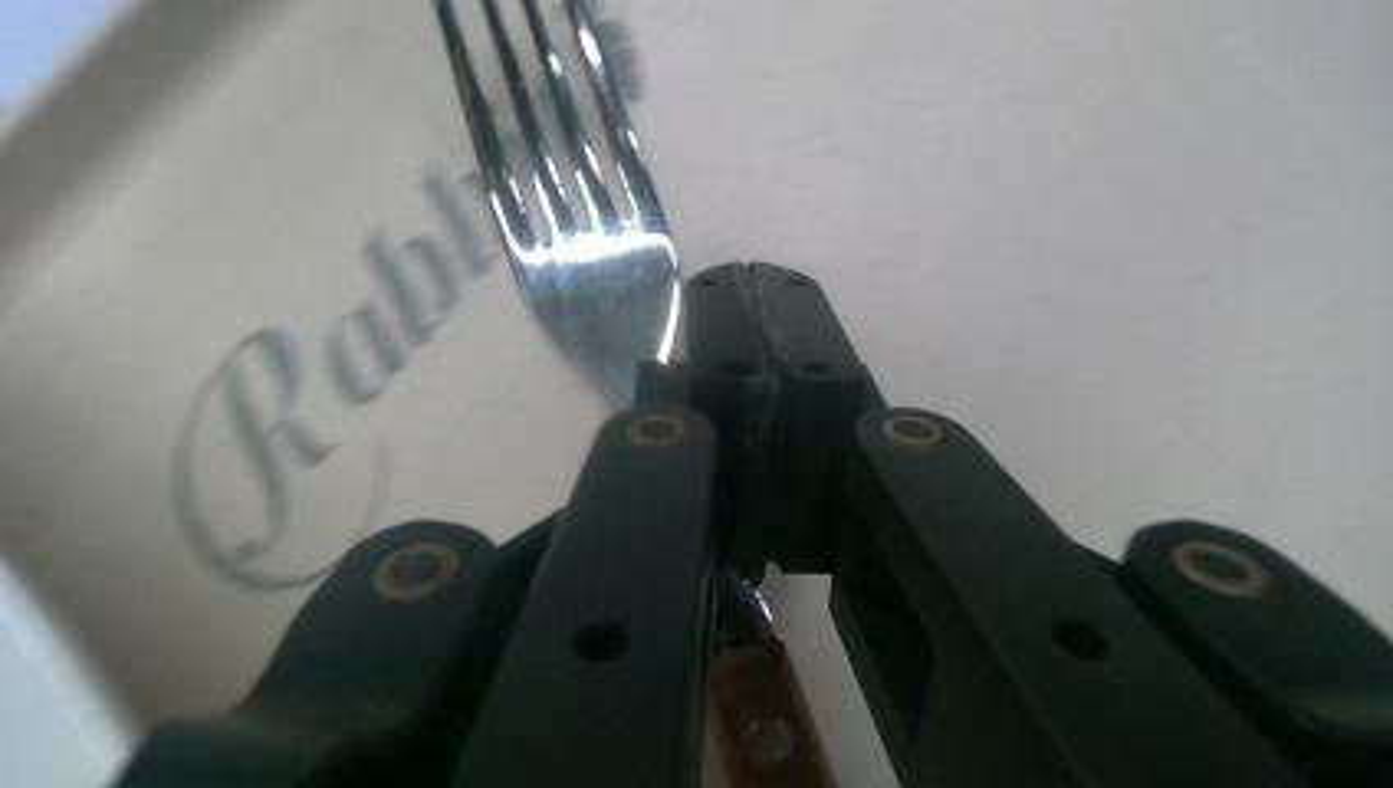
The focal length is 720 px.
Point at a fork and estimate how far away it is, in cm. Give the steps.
Pixel: (593, 254)
Edge pixels: (498, 213), (645, 167)
Size in the image = √((645 - 498)² + (213 - 167)²) = 154 px
Real size ≈ 2.4 cm
Distance = focal length × real size / size in the image = 720 × 2.4 / 154 = 11.2 cm
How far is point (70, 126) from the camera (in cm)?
10.4
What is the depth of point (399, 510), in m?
0.105
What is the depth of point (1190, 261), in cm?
11.7
